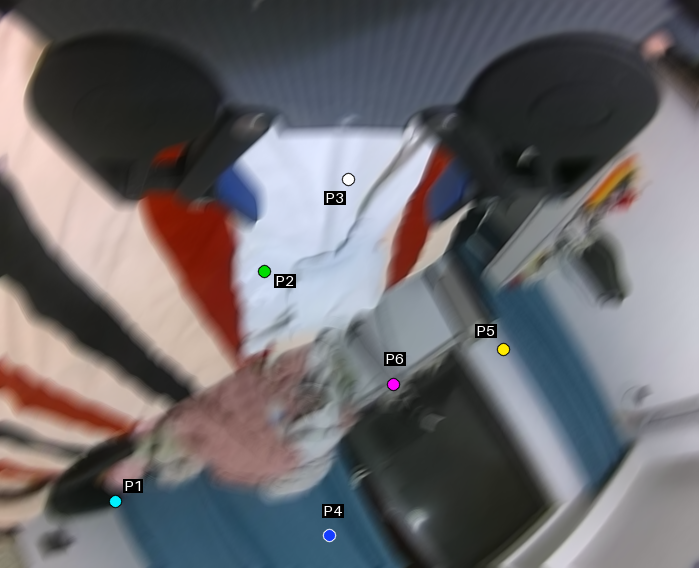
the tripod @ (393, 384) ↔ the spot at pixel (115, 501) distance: 183 cm
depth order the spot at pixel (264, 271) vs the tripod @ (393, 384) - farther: the tripod @ (393, 384)
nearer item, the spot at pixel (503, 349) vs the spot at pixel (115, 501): the spot at pixel (115, 501)
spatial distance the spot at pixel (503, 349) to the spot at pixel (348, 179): 201 cm
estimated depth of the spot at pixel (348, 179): 41 cm
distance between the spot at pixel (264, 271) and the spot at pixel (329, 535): 169 cm
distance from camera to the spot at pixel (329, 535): 147 cm
